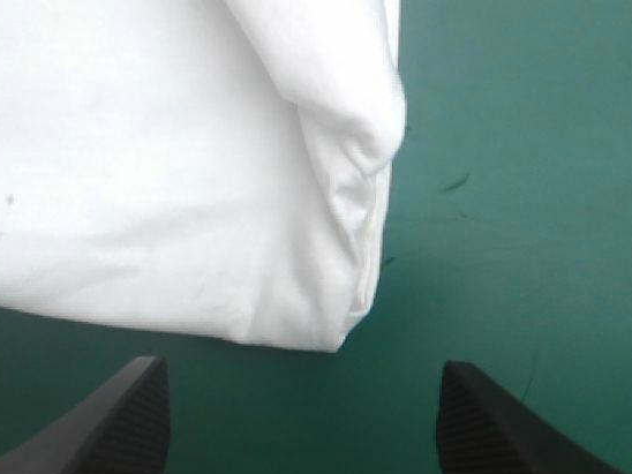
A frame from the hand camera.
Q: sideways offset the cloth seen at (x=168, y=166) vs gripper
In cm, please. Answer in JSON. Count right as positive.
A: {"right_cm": -4.1}
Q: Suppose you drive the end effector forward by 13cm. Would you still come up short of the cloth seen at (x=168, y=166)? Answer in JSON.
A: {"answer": false}
